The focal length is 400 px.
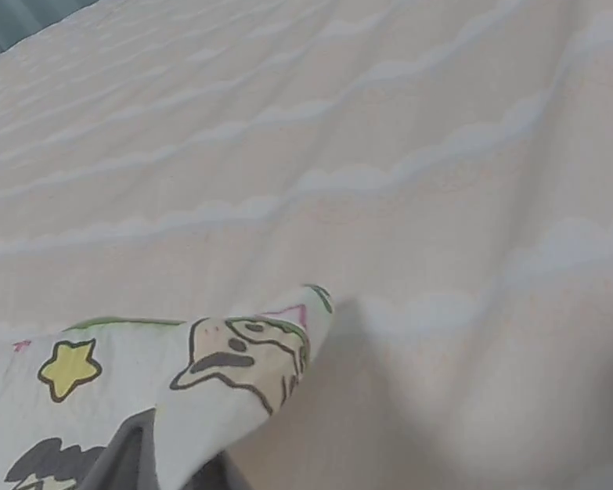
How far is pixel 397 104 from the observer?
0.227 metres

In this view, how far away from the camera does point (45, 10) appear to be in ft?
3.444

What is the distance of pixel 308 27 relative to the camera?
32.1 cm

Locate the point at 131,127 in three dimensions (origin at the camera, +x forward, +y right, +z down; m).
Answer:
(0.324, -0.150, -0.104)

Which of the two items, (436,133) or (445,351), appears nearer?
(445,351)

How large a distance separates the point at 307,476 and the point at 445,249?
0.099m

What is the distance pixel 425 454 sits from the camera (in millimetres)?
129

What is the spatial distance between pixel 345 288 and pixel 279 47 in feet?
0.783

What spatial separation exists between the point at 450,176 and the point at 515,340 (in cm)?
8.0

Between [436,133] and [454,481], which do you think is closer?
[454,481]

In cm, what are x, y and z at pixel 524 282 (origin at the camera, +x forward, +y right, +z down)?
(14.0, 7.4, 1.3)

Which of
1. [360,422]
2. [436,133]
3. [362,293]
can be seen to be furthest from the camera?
[436,133]

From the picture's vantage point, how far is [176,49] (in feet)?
1.348

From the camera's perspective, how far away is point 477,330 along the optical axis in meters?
0.145

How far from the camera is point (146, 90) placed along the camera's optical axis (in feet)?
1.201

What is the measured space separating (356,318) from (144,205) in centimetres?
15.9

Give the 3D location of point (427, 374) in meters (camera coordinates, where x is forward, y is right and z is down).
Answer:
(0.146, 0.043, 0.044)

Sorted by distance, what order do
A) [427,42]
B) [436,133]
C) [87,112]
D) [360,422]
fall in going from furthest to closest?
1. [87,112]
2. [427,42]
3. [436,133]
4. [360,422]

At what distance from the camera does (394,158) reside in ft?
0.678

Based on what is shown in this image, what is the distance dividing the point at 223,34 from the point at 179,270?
305 mm

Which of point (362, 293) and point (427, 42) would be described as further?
point (427, 42)

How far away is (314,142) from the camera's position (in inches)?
9.22

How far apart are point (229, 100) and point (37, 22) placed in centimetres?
133.8
